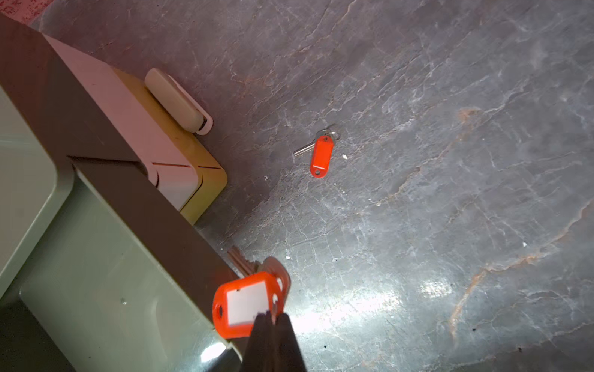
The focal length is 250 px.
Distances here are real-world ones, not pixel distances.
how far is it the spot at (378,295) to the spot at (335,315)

57 mm

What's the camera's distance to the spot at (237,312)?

Roughly 102 mm from the viewpoint.

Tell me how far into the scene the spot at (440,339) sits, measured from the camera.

Its depth is about 300 mm.

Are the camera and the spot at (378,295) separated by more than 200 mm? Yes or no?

Yes

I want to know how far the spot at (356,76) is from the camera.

309 mm from the camera.

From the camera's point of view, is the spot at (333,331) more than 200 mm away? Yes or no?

Yes

